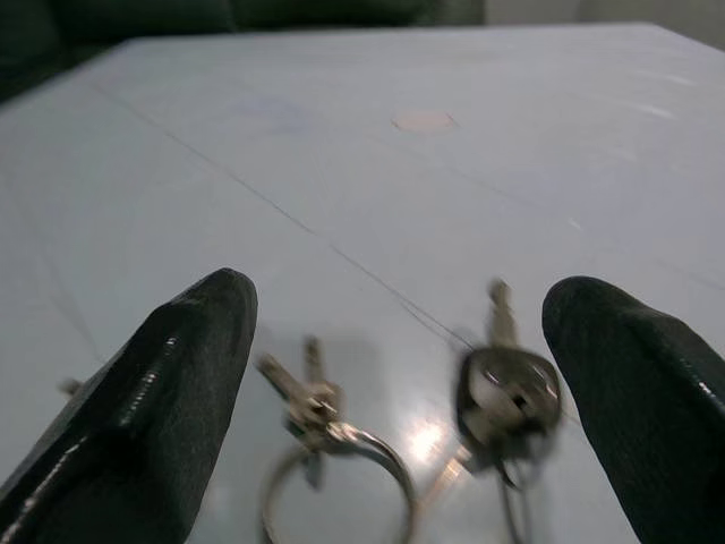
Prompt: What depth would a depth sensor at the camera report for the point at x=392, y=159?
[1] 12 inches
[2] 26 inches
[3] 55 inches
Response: [1]

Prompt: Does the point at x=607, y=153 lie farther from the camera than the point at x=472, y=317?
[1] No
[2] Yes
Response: [2]

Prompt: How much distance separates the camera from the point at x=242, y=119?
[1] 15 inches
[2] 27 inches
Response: [1]

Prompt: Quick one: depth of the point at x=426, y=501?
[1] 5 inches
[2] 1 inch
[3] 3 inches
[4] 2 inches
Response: [1]

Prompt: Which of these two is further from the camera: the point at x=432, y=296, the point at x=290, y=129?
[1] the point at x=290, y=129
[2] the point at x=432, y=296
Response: [1]

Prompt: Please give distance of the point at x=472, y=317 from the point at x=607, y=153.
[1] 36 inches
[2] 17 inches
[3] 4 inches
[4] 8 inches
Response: [4]

